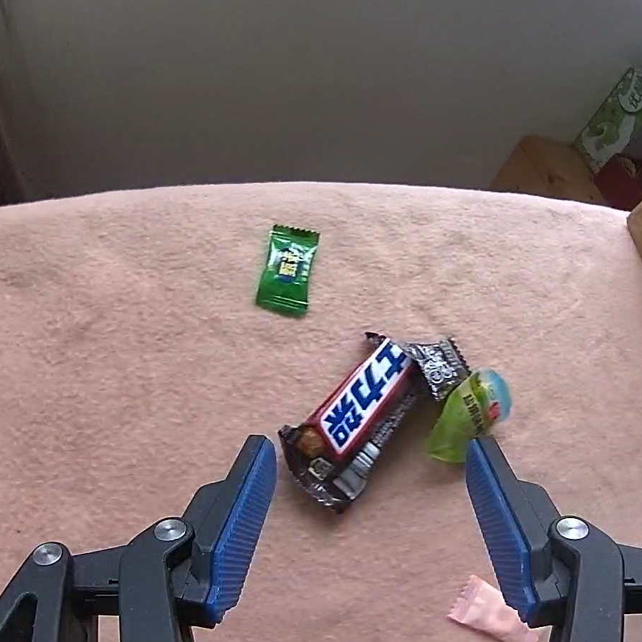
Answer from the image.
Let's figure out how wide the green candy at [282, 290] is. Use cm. 2.2
